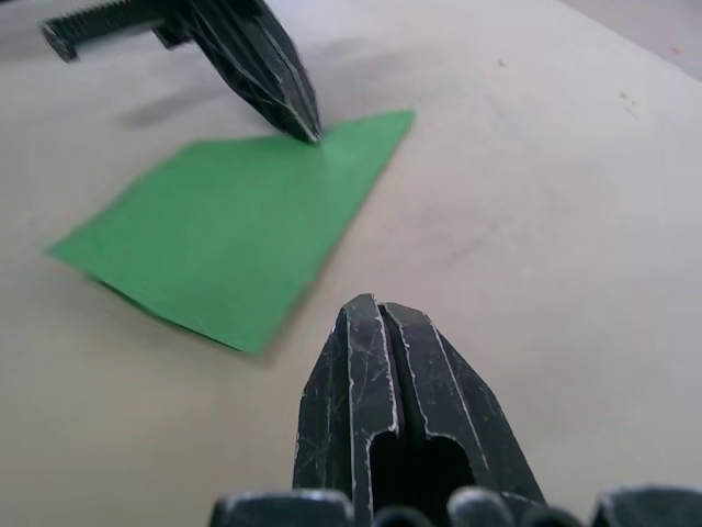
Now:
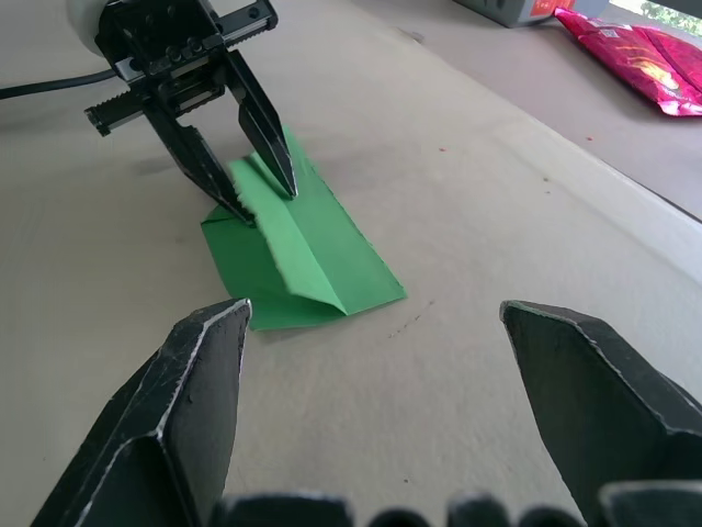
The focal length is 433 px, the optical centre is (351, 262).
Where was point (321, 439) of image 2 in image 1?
hidden
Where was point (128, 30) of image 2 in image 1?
out of view
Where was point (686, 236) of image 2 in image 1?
out of view
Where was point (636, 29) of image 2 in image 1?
out of view
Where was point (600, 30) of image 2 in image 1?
out of view
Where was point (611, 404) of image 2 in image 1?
on the gripper
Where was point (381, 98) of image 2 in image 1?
[429, 10]
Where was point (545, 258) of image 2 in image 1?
[626, 184]
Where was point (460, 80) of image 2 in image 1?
out of view
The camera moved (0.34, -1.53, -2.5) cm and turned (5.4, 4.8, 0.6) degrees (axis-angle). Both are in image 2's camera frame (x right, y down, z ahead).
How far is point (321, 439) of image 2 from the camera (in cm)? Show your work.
In image 1: hidden, so can't triangulate
Depth: about 15.3 cm
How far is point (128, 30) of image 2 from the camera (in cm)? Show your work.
In image 1: out of view, so can't triangulate
Depth: about 18.8 cm
